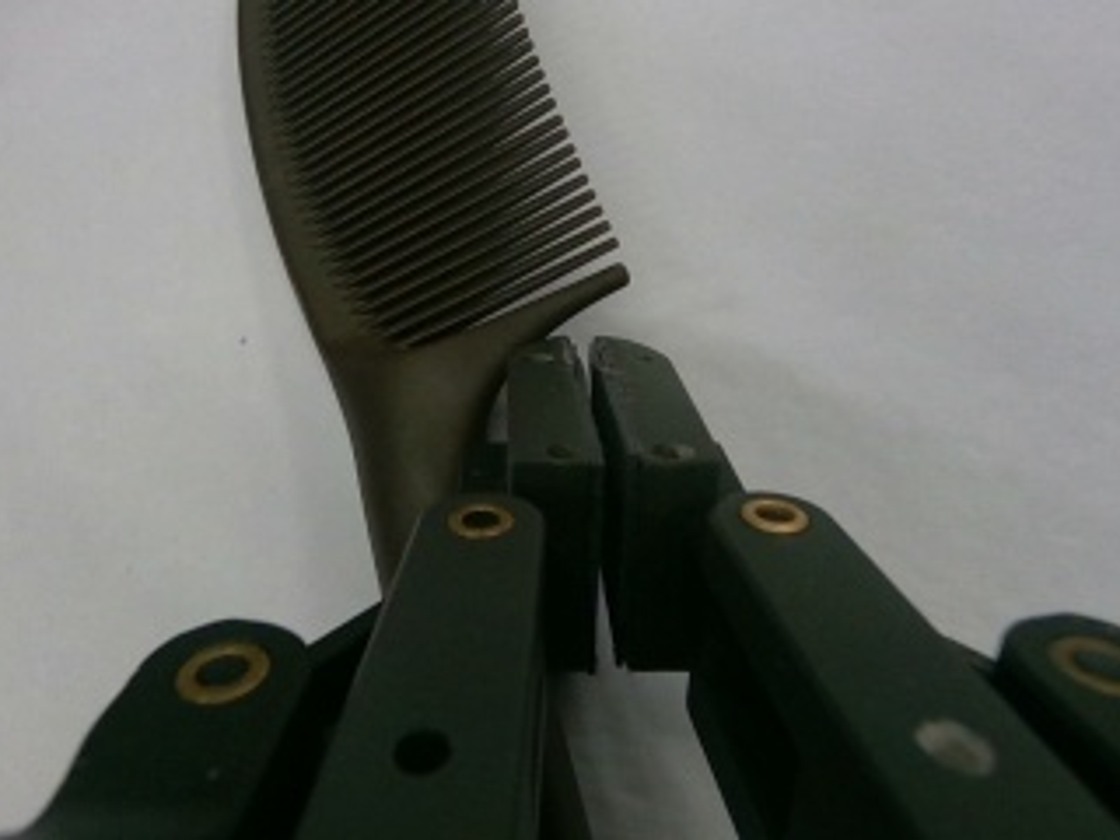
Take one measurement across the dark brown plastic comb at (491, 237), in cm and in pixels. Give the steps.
Physical size ≈ 4.5 cm
Edges: (298, 297), (596, 206)
Size in the image = sqrt((596 - 298)^2 + (297 - 206)^2) = 312 px
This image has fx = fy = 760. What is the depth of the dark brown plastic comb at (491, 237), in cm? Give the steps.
Depth = focal length * physical size / size in the image = 760 * 4.5 / 312 = 11.0 cm
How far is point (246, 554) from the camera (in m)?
0.116
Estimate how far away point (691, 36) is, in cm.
12.5
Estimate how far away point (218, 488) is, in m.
0.120
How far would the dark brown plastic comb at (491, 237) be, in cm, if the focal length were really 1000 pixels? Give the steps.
Depth = focal length * physical size / size in the image = 1000 * 4.5 / 312 = 14.4 cm
